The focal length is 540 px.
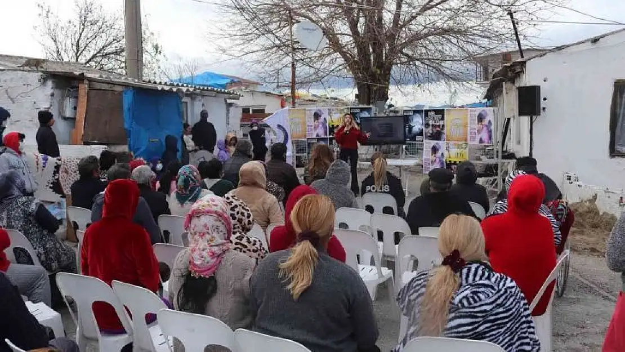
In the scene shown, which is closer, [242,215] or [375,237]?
[242,215]

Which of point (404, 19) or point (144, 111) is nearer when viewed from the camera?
point (144, 111)

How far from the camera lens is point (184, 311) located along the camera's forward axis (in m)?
2.89

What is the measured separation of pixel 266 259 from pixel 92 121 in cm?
893

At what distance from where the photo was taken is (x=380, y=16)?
55.6ft

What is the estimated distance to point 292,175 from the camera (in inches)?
251

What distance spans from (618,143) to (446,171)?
5976mm

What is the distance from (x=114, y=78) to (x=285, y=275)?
34.3 ft

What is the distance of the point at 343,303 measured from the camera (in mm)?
2424

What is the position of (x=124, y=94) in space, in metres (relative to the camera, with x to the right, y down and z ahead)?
(-3.74, -1.62, 10.79)

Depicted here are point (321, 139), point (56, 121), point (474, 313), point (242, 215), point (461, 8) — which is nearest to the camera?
point (474, 313)

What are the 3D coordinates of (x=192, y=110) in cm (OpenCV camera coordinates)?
(-306, -166, 1383)

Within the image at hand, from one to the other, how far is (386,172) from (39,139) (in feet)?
17.9

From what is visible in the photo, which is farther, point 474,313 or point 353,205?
point 353,205

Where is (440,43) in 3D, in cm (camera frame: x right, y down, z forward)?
(403, -418, 1716)

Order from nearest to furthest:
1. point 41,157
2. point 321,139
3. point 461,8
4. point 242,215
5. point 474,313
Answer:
1. point 474,313
2. point 242,215
3. point 41,157
4. point 321,139
5. point 461,8

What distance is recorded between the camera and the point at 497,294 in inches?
91.5

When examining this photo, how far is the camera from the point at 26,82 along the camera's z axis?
9953 millimetres

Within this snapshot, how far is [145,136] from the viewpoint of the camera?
36.3 feet

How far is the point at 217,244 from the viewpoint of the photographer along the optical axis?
2814 mm

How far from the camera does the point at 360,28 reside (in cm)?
1731

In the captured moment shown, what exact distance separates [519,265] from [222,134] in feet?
41.8

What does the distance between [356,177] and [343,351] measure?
8911mm
